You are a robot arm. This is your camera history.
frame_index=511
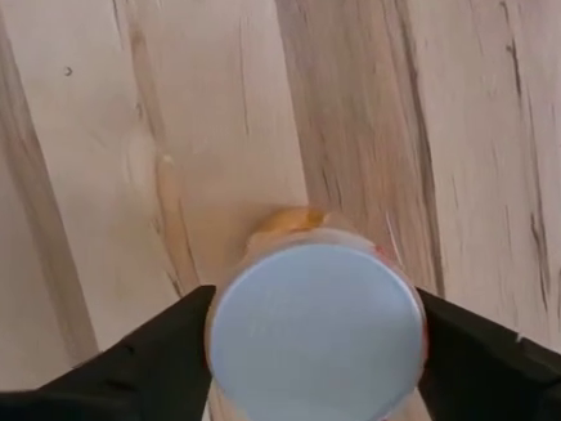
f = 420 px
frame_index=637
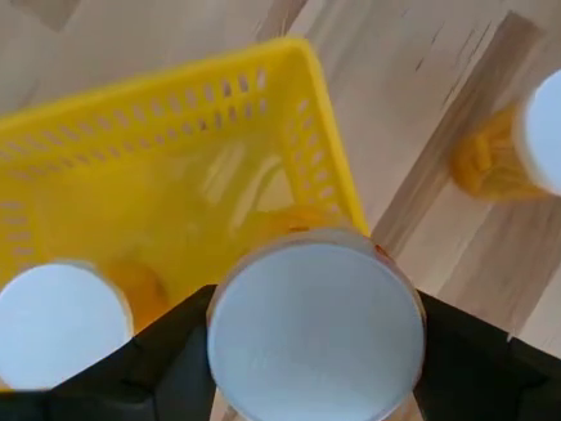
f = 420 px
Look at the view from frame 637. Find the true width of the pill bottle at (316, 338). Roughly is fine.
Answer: 0.05 meters.
